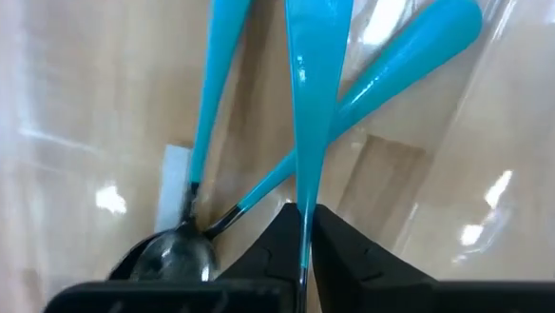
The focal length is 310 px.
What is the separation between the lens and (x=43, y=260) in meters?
0.13

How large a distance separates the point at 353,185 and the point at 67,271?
5.14 inches

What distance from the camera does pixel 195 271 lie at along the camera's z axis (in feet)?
0.38

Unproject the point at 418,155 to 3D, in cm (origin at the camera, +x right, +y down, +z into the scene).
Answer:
(5.3, 0.0, 11.4)

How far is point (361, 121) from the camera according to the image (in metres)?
0.11

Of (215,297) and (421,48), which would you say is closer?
(215,297)

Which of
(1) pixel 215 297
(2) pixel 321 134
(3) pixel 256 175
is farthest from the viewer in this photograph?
(3) pixel 256 175

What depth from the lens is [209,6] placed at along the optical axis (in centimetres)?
9.6

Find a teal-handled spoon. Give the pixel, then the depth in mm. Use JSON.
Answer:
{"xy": [305, 102], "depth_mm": 88}

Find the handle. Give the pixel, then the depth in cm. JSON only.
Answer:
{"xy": [302, 238], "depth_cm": 7.9}

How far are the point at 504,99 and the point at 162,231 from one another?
136mm

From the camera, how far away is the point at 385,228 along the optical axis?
4.98 inches

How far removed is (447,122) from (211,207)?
0.307 feet

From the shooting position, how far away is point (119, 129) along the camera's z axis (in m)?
0.11

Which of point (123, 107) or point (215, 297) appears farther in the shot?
point (123, 107)

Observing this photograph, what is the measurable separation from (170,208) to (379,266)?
8.7 cm

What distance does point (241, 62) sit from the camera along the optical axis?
102 mm

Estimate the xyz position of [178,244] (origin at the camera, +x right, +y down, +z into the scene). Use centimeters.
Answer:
(-3.8, 3.3, 11.6)

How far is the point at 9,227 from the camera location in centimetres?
12.7
